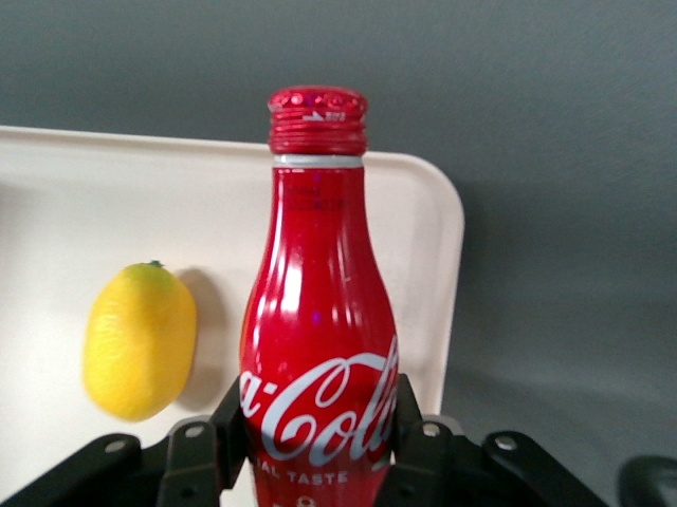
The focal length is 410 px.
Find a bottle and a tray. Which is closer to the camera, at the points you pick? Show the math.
Bottle: at (318, 345), depth ≈ 10.7 cm
Tray: at (95, 203), depth ≈ 25.3 cm
Comparison: 10.7 < 25.3
Closer to the camera: bottle
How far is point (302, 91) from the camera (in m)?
0.11
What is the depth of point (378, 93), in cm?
22.2
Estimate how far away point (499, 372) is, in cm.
21.1
